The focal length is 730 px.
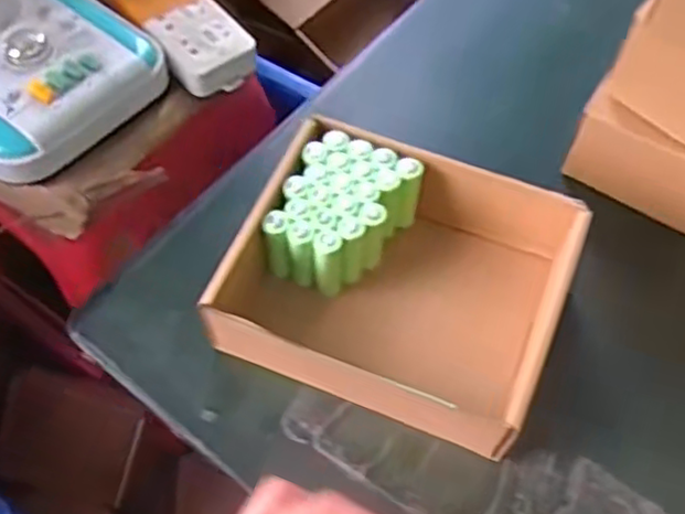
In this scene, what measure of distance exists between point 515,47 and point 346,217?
0.255m

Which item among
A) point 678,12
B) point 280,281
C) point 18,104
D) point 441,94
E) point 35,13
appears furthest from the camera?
point 35,13

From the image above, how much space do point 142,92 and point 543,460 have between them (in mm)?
518

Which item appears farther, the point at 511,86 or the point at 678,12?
the point at 511,86

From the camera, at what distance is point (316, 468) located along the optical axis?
14.32 inches

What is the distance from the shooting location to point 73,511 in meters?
0.899

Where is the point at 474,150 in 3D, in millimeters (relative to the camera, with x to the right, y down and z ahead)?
(102, -81, 567)

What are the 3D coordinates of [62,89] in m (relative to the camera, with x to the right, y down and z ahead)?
(-0.249, -0.147, 0.665)

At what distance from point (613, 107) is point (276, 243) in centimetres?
20.4

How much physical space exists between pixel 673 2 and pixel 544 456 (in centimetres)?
22.9

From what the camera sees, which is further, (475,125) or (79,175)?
(79,175)

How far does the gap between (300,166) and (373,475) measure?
0.169 meters

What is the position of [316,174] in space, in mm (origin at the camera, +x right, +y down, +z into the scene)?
(-14, -44, 400)

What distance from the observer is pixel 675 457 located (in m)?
0.406

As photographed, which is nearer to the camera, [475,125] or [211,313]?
[211,313]

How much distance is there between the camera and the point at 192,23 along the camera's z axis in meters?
0.746

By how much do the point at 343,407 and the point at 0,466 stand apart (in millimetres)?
747

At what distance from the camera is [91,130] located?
68.3 cm

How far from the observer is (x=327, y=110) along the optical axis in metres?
0.500

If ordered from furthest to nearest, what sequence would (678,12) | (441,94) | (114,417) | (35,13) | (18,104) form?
(114,417) > (35,13) > (18,104) > (441,94) > (678,12)

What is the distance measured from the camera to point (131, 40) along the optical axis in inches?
28.51

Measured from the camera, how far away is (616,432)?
385 millimetres

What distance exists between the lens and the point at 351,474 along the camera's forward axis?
364mm
